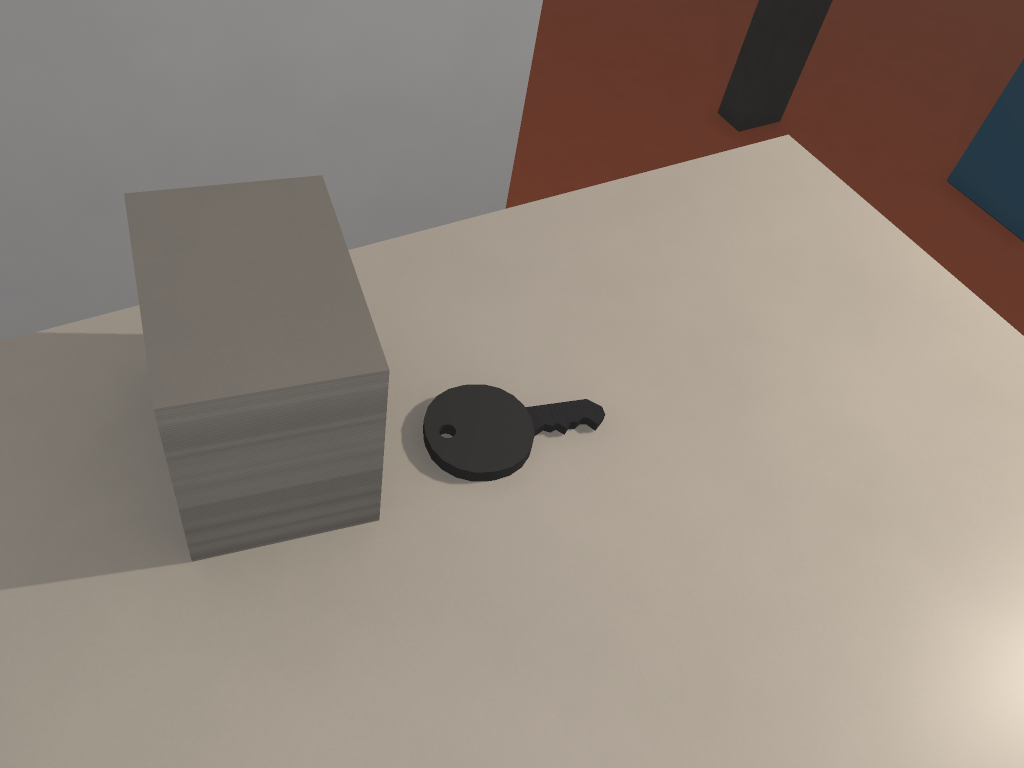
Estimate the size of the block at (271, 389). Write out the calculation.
Actual span: about 7.4 cm
Edge pixels: (226, 184), (304, 536)
Apparent span = sqrt((304 - 226)^2 + (536 - 184)^2) = 361 px
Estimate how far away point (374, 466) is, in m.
0.18
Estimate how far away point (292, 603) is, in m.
0.18
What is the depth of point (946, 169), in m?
1.95
